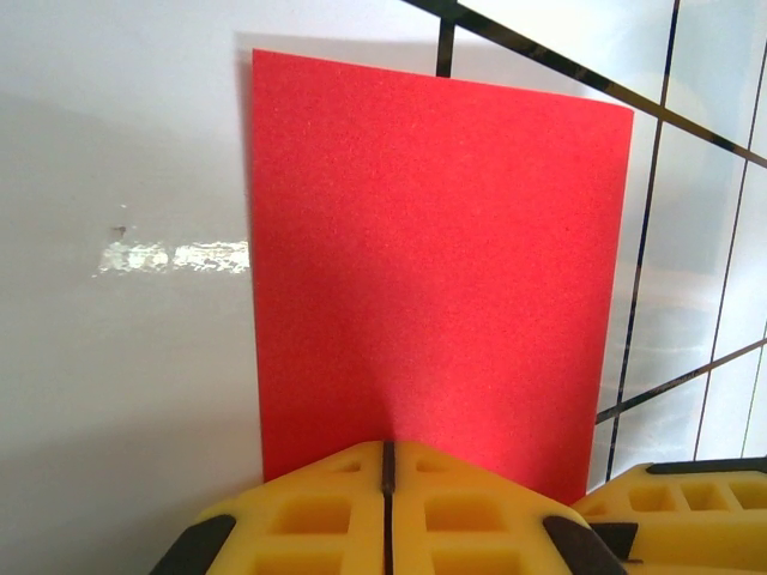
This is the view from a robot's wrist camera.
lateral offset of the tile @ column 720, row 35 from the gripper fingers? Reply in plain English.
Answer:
Roughly 122 mm to the right for the tile @ column 720, row 35.
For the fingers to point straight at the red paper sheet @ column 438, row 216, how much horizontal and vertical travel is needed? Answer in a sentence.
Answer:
That's 9 mm to the right and 44 mm up.
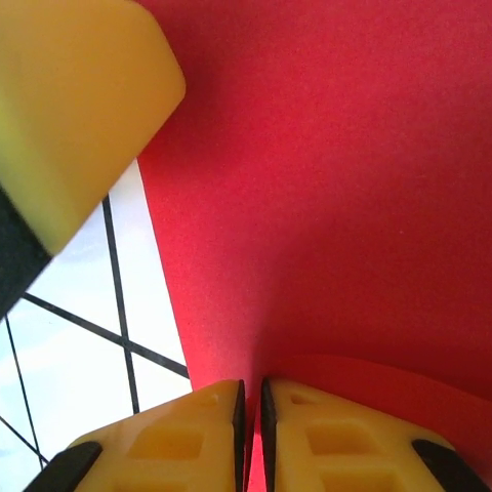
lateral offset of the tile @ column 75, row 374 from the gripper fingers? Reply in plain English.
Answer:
Roughly 70 mm to the left for the tile @ column 75, row 374.
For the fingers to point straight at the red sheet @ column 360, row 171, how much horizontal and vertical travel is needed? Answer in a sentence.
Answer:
That's 16 mm to the right and 55 mm up.
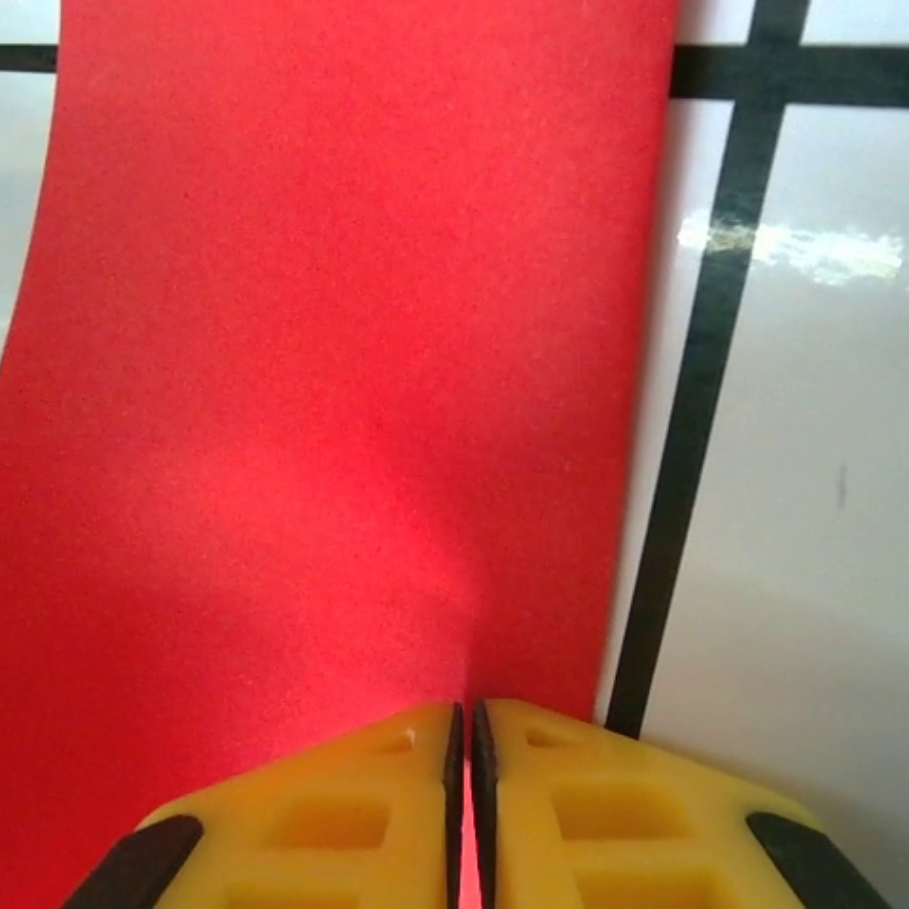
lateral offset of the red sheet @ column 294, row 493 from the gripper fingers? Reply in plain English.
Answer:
Roughly 24 mm to the left for the red sheet @ column 294, row 493.
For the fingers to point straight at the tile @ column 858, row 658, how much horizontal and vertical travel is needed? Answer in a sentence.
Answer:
That's 32 mm to the right and 29 mm up.
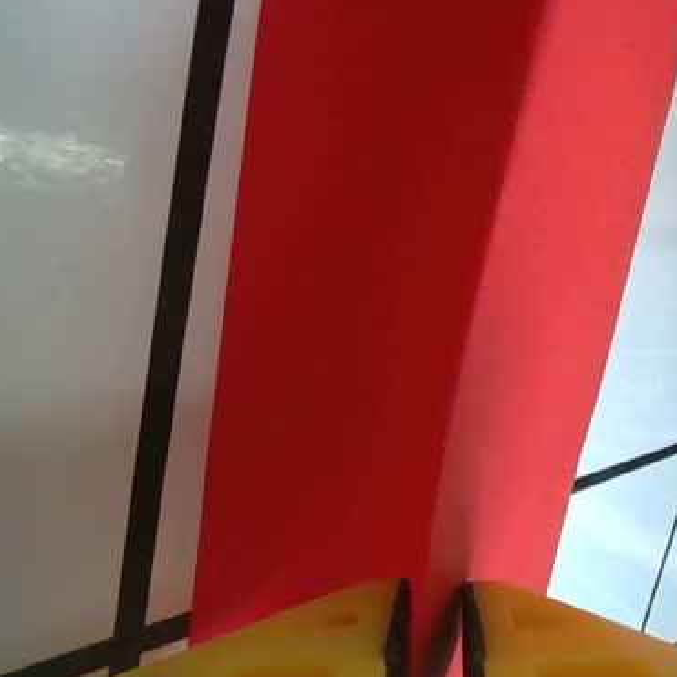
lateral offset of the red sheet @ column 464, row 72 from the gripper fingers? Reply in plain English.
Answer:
Roughly 2 mm to the right for the red sheet @ column 464, row 72.
